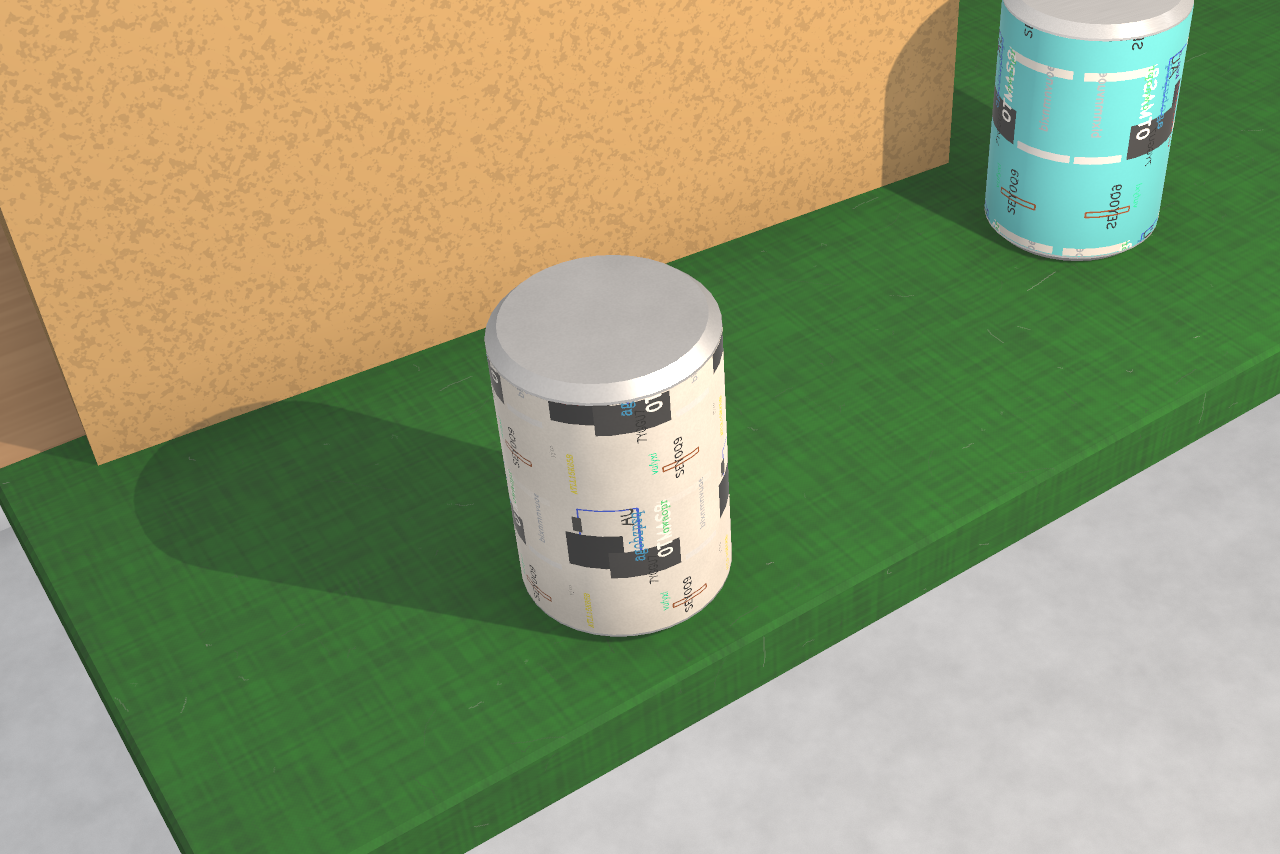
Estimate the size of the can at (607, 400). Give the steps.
Actual size ≈ 12.6 cm
Edge pixels: (598, 256), (623, 635)
Size in pixels = sqrt((623 - 598)^2 + (635 - 256)^2) = 380 px
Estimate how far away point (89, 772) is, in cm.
151.5
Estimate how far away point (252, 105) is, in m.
0.58
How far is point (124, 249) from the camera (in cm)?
59.3
